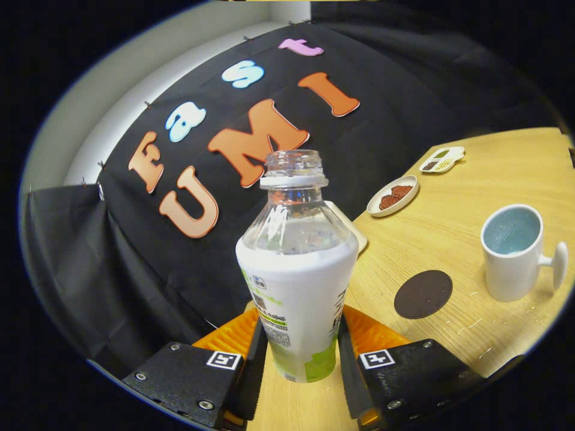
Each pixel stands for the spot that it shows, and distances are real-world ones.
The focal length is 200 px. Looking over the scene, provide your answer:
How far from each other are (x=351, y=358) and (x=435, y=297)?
0.658 feet

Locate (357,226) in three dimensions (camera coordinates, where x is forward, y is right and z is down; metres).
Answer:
(0.579, 0.217, 0.038)

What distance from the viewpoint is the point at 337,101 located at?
69.0cm

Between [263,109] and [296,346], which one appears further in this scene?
[263,109]

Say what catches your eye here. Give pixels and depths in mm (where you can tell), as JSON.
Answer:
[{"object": "bottle", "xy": [297, 281], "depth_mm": 72}, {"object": "coaster", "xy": [423, 294], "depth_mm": 199}, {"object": "table", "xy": [513, 161]}, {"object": "cup", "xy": [513, 251]}]

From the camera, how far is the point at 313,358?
0.321 ft

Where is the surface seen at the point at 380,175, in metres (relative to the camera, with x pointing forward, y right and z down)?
(0.716, 0.370, -0.189)

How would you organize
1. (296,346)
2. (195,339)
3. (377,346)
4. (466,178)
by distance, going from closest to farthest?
(377,346) < (296,346) < (466,178) < (195,339)

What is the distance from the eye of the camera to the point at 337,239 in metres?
0.08

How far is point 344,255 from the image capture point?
7.6 cm

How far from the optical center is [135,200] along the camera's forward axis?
0.75 m

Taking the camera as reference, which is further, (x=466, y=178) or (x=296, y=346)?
(x=466, y=178)

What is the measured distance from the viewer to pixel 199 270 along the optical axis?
2.549ft

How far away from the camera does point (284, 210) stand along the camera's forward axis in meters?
0.08

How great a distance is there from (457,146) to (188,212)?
1096 millimetres

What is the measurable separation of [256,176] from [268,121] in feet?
0.87

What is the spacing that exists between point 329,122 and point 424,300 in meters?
0.76

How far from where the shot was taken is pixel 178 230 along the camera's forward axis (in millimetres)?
762
